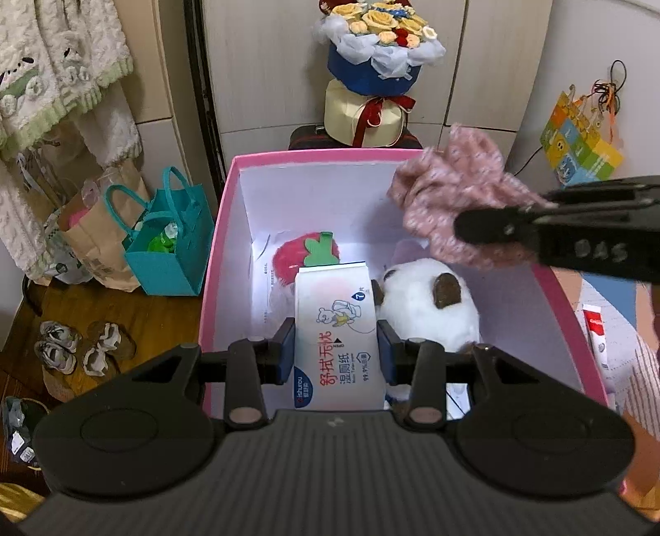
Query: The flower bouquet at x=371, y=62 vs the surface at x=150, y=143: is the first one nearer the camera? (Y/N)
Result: Y.
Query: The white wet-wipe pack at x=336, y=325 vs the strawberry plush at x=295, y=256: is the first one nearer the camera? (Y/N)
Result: Y.
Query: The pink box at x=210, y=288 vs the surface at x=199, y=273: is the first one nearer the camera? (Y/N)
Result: Y.
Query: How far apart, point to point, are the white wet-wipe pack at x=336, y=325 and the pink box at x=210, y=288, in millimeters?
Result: ~65 mm.
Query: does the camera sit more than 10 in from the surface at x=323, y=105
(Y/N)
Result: Y.
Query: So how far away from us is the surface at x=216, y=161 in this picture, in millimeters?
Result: ~654 mm.
